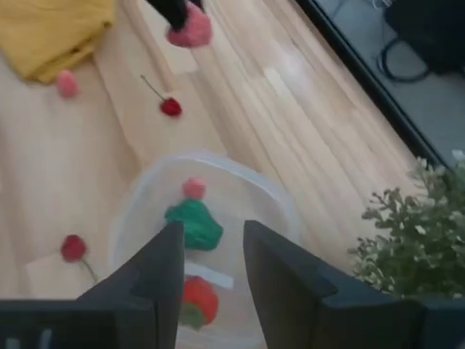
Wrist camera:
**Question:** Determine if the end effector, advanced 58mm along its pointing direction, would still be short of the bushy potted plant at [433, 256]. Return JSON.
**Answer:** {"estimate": true}

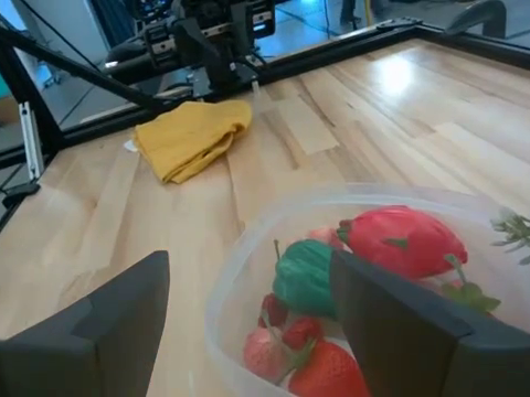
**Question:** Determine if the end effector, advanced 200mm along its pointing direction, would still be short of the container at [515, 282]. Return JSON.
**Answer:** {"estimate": false}

